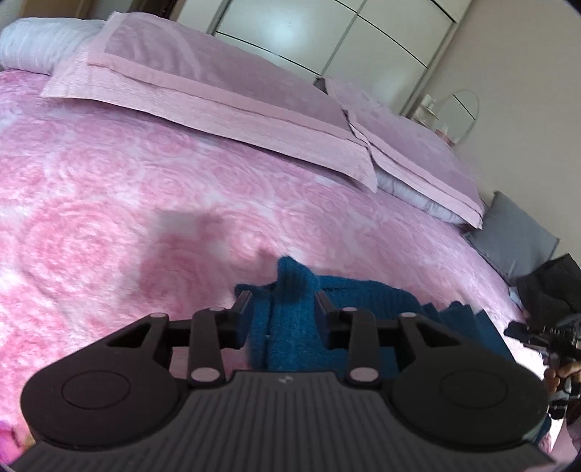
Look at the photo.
Question: Need the farther of the pink bedspread at 109,203 and the surface at 360,264 from the camera. Tell me briefly.
Answer: Probably the surface at 360,264.

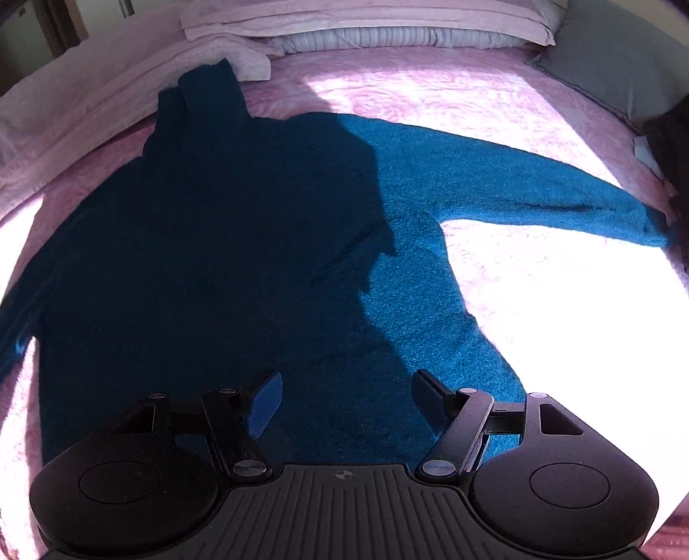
Question: Need the farther of the surface at 368,393 and the sweater at 215,258 from the camera. Tell me briefly.
Answer: Probably the sweater at 215,258.

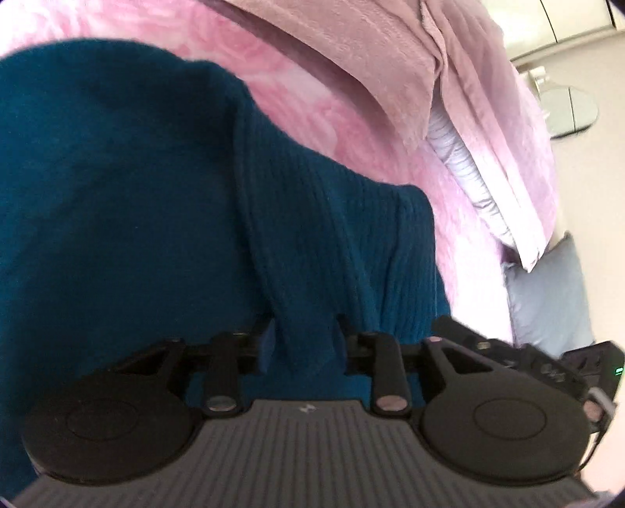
Question: Need the farther of the grey pillow at 547,296 and the pink rose-patterned bedspread at 305,102 from the camera. Tell me briefly.
Answer: Probably the grey pillow.

